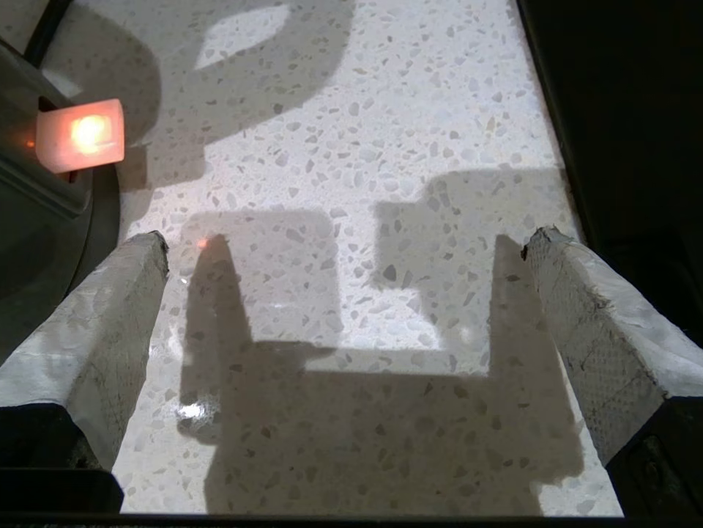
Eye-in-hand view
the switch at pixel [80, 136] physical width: 2.3 centimeters.
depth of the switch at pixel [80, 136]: 12.3 centimeters.
